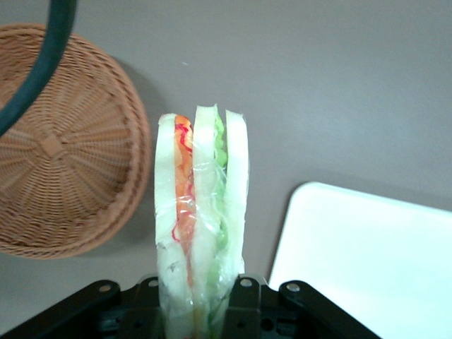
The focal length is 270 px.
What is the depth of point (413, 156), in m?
0.393
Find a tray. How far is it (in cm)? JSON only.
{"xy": [367, 262], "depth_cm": 40.9}
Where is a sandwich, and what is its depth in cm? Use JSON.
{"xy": [201, 226], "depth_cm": 12.7}
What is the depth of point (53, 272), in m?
0.415
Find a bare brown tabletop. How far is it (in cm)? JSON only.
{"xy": [339, 92], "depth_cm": 38.2}
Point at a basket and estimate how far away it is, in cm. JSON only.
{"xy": [64, 162], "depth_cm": 37.7}
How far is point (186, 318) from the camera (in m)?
0.117
